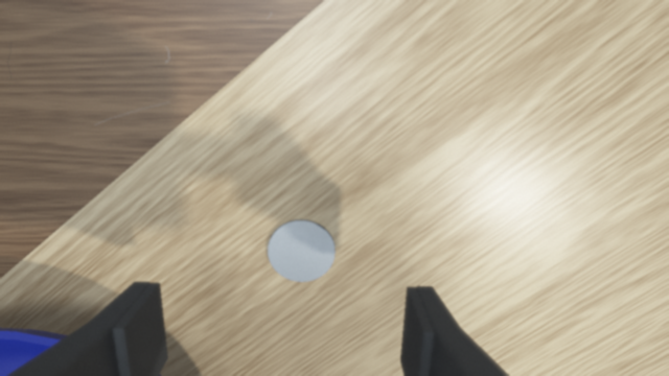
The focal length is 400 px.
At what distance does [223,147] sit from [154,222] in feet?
0.128

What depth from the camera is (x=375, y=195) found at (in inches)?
5.62

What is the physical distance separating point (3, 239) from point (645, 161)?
0.765 ft

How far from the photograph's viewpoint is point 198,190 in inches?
5.55

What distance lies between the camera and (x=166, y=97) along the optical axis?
13.2 centimetres

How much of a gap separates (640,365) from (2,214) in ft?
0.845

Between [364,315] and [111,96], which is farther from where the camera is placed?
[364,315]

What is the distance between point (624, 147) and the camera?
0.139 meters

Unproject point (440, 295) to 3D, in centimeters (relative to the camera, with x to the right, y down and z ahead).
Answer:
(4.1, 4.2, 15.5)

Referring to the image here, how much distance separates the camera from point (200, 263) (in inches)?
5.90

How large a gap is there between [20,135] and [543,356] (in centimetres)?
21.4

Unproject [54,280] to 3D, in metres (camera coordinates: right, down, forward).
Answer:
(-0.106, 0.035, 0.151)

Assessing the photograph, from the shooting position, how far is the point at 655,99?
0.134 metres

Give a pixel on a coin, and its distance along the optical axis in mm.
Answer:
(301, 250), 146 mm

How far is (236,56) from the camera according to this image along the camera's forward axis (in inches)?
5.05

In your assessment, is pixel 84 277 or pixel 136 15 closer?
pixel 136 15

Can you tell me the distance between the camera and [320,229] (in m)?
0.144
